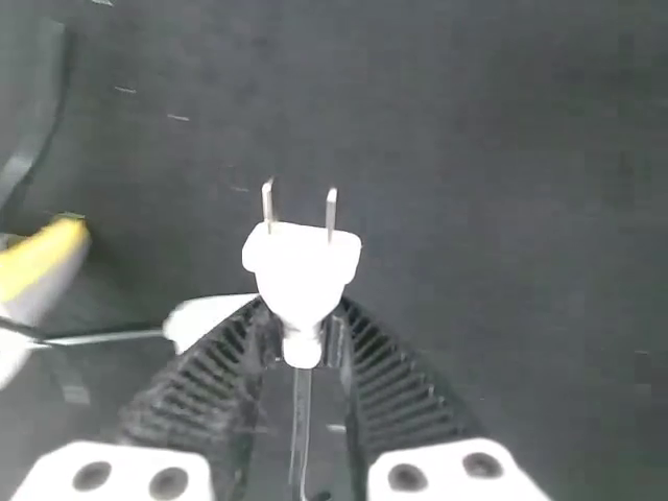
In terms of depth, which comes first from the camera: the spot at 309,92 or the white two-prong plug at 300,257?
the white two-prong plug at 300,257
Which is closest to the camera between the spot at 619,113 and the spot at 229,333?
the spot at 229,333
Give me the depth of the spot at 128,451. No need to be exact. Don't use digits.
seventy-seven millimetres
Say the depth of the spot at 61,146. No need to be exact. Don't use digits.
two hundred thirty-five millimetres
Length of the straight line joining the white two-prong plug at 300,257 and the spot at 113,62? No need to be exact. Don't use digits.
one hundred seventy millimetres
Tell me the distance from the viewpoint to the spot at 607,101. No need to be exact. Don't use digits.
two hundred ten millimetres
